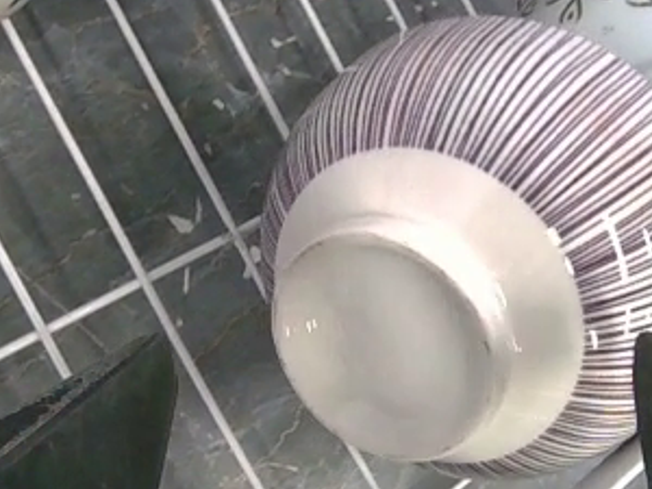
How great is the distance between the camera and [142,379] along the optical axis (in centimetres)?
13.4

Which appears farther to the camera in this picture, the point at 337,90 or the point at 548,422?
the point at 337,90

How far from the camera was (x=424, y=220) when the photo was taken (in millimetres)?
162

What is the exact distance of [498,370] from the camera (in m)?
0.154

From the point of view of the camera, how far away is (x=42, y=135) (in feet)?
0.844

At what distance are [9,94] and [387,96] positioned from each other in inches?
5.13

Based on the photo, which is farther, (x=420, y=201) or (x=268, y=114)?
(x=268, y=114)

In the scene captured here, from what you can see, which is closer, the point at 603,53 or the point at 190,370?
the point at 603,53

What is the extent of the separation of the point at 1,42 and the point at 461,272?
0.559 ft

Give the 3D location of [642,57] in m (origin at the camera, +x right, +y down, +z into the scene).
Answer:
(0.076, -0.045, 0.197)

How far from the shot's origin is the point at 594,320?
157mm

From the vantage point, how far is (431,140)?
168mm

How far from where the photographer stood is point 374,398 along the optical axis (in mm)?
170

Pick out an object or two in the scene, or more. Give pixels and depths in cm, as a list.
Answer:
- black-and-white striped bowl (574, 181): 15.4 cm

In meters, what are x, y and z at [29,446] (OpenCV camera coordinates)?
(-0.033, 0.023, 0.099)

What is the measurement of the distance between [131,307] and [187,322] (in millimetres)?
17

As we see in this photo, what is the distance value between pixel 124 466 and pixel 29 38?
0.176m

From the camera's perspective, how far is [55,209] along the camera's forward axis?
254mm
